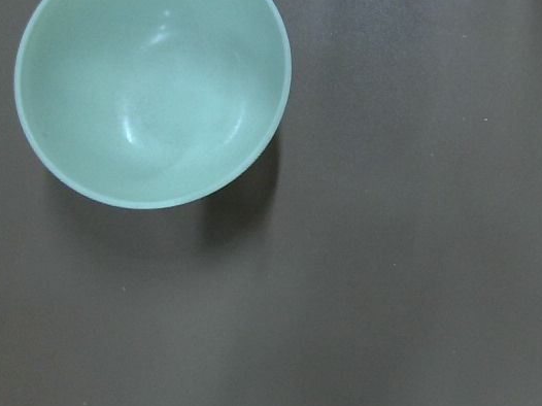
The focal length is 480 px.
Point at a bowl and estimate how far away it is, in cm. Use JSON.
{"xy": [151, 79], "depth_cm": 28.3}
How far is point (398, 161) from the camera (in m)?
0.28
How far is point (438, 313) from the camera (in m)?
0.27
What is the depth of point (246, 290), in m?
0.27
